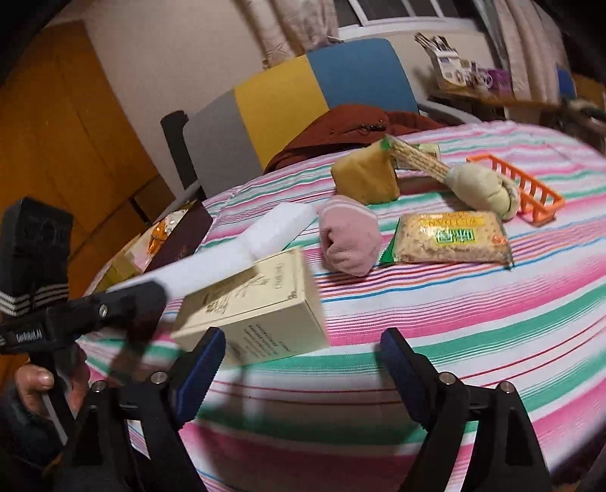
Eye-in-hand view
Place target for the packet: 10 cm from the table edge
1. Estimate the camera's range to the snack packet at pixel (451, 238). Answer in cm. A rough figure will do.
Seen from the camera, the snack packet at pixel (451, 238) lies at a depth of 15 centimetres.
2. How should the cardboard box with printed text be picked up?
It should be gripped evenly on two opposite sides with moderate pressure, so that the cardboard is not crushed.
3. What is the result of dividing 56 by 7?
The result is 8.
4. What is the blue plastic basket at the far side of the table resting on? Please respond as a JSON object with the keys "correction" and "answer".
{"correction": "The plastic basket is orange, not blue.", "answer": "It is resting on the tablecloth."}
5. Give me the depth of the red-brown jacket at pixel (352, 129). Answer in cm. A rough figure will do.
Measured from the camera, the red-brown jacket at pixel (352, 129) is 41 centimetres away.
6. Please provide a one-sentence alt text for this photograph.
A black gripper reaches over a table with a striped cloth, on which assorted household items are laid out.
7. is the spot at (215, 429) behind the spot at (184, 134) depth-wise
no
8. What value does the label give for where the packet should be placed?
10 cm from the table edge
